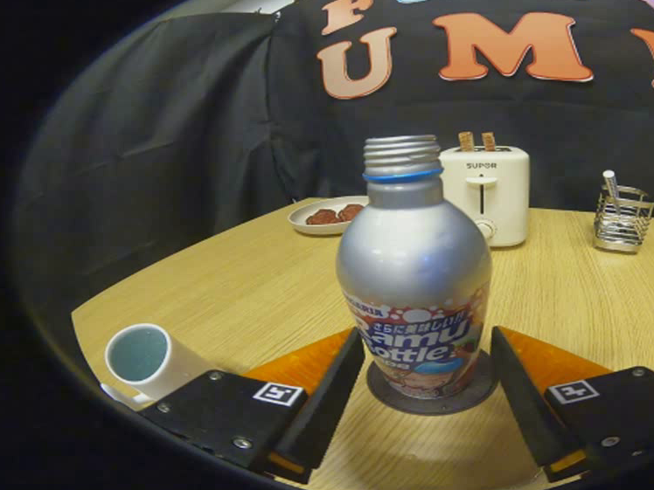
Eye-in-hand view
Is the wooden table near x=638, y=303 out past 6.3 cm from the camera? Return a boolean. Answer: True
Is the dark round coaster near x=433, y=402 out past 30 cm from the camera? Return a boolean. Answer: False
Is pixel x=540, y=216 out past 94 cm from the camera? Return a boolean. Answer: False
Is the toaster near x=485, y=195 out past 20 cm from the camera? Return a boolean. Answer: True
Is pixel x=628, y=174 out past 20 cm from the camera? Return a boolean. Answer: True
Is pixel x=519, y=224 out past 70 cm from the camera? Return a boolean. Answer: False
